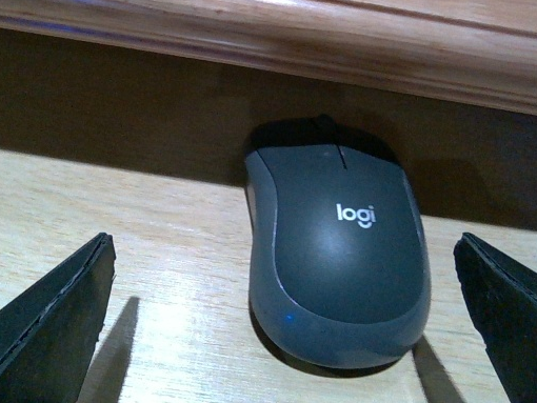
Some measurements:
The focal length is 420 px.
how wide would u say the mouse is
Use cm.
5.3

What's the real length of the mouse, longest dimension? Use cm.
8.2

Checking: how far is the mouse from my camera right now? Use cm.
11.8

